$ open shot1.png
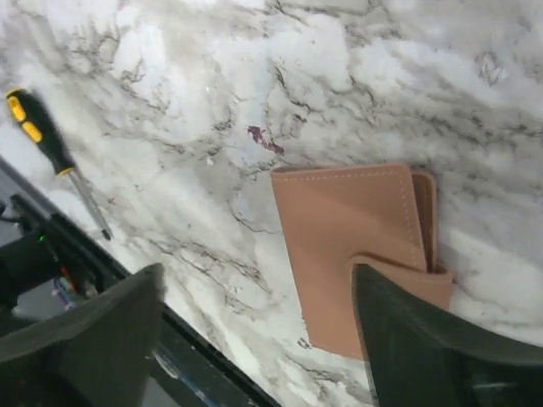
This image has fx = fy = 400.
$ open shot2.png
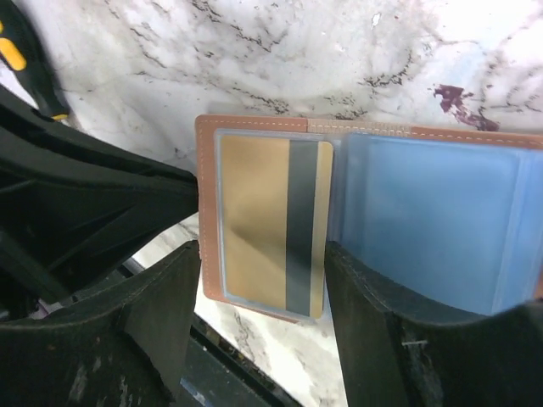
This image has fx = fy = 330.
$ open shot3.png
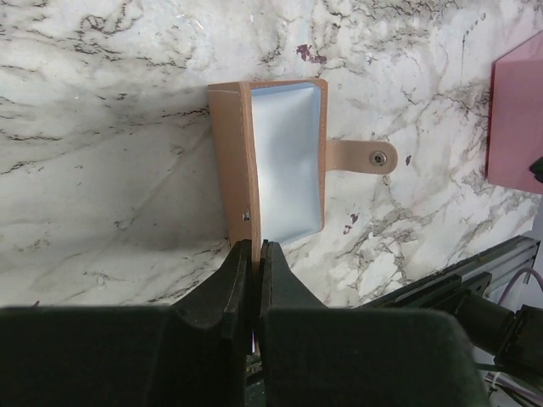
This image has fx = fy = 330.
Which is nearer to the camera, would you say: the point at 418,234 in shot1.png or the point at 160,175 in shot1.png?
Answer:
The nearer to the camera, of the point at 418,234 in shot1.png and the point at 160,175 in shot1.png, is the point at 418,234 in shot1.png.
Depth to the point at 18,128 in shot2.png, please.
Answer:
The depth at the point at 18,128 in shot2.png is 12.8 centimetres.
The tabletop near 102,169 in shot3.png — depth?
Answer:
Along the camera's viewing axis, the tabletop near 102,169 in shot3.png is 15.2 centimetres out.
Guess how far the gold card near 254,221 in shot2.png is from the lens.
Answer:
Looking through the camera, the gold card near 254,221 in shot2.png is about 16.0 centimetres away.
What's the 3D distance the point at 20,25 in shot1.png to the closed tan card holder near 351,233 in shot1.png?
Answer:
The actual distance between the point at 20,25 in shot1.png and the closed tan card holder near 351,233 in shot1.png is close to 33.6 centimetres.
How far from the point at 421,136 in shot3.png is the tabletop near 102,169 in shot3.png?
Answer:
The real-world distance between the tabletop near 102,169 in shot3.png and the point at 421,136 in shot3.png is approximately 26.5 centimetres.
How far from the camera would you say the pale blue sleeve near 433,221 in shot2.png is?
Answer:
The pale blue sleeve near 433,221 in shot2.png lies at roughly 12.2 centimetres from the camera.
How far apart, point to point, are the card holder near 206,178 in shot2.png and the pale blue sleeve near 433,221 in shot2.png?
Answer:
The 3D distance between the card holder near 206,178 in shot2.png and the pale blue sleeve near 433,221 in shot2.png comes to 10.4 centimetres.
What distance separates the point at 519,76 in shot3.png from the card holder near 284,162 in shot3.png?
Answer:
The vector from the point at 519,76 in shot3.png to the card holder near 284,162 in shot3.png has a length of 29.1 centimetres.
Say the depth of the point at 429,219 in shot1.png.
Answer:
Looking through the camera, the point at 429,219 in shot1.png is about 16.2 centimetres away.
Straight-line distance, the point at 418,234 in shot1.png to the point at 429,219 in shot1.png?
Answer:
Going straight from the point at 418,234 in shot1.png to the point at 429,219 in shot1.png covers 1.0 centimetres.
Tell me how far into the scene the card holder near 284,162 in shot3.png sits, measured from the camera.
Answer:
The card holder near 284,162 in shot3.png sits 20.2 centimetres from the camera.
